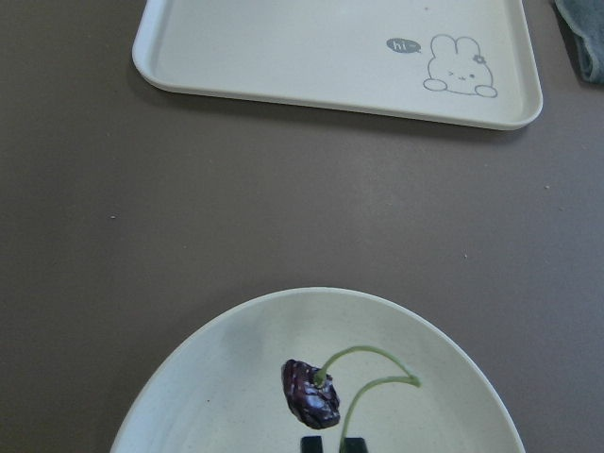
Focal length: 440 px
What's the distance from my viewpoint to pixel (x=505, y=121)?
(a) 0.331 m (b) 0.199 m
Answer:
a
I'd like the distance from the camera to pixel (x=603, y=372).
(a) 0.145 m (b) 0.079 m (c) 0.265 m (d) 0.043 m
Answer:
c
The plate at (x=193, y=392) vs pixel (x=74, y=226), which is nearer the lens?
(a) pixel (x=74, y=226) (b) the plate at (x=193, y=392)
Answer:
b
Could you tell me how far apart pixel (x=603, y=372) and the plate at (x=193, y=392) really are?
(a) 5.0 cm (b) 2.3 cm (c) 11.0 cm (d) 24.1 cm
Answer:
d
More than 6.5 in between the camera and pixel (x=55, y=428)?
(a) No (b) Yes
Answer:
b
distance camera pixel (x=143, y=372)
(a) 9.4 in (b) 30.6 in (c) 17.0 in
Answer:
a
